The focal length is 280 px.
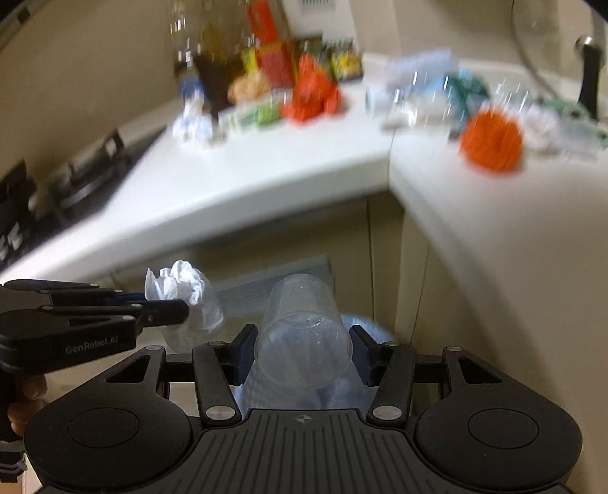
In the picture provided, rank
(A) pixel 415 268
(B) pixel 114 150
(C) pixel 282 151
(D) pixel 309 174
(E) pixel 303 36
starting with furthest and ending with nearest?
(B) pixel 114 150, (E) pixel 303 36, (A) pixel 415 268, (C) pixel 282 151, (D) pixel 309 174

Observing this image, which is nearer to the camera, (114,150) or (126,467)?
(126,467)

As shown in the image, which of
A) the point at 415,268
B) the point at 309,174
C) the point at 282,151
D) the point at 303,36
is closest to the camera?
the point at 309,174

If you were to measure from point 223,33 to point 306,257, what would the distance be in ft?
1.588

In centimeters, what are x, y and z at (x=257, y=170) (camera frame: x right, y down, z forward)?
(-4.6, -9.9, 29.0)

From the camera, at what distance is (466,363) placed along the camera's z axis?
0.076 m

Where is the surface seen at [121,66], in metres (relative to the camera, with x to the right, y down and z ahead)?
(-0.512, -0.564, 0.550)

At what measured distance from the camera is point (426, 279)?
31.4 cm

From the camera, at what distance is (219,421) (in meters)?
0.055

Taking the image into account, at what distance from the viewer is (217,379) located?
0.239 ft

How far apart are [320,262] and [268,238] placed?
0.265ft

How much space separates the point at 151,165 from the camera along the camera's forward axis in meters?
0.413

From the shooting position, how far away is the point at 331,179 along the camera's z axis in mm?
271

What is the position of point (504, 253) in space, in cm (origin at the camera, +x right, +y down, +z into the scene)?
(13.0, -0.7, 15.0)

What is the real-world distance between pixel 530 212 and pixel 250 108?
1.330ft

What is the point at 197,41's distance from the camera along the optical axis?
1.281ft

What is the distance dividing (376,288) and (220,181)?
11.12 inches

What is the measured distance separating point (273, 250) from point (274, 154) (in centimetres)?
11.6

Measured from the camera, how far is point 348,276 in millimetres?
410

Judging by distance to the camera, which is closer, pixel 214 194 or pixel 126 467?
pixel 126 467

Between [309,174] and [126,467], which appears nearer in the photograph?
[126,467]

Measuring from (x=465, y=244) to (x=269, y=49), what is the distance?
1.715 ft

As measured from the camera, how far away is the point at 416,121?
1.011 ft
